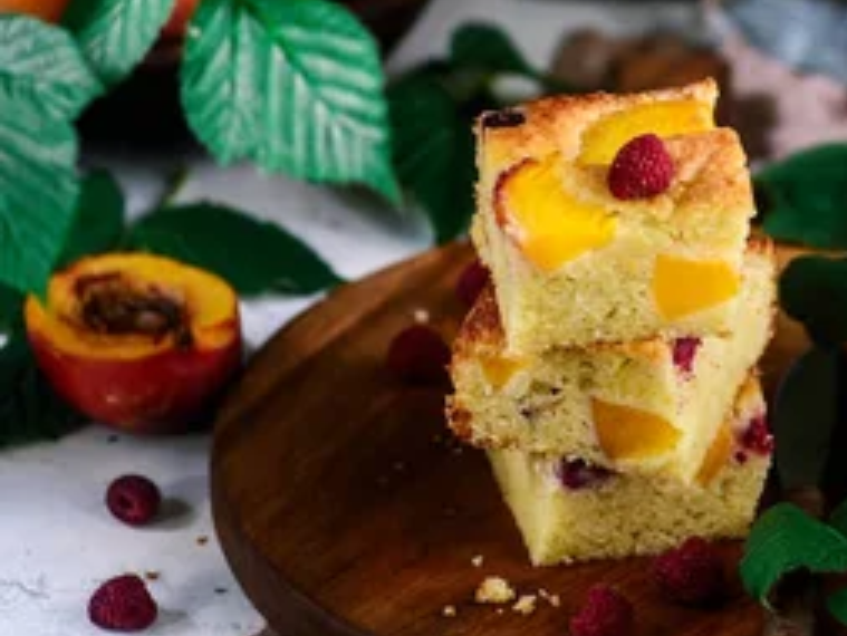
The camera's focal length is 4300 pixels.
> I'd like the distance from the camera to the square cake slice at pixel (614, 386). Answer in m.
approximately 1.22 m
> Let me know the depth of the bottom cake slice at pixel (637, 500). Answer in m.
approximately 1.24 m
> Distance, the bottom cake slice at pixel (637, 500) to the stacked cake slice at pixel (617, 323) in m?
approximately 0.06 m
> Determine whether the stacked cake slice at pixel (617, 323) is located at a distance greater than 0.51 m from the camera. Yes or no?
yes
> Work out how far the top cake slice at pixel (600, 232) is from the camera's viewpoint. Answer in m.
approximately 1.20 m
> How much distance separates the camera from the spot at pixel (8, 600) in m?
approximately 1.27 m
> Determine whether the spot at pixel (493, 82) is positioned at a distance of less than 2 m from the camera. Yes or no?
yes
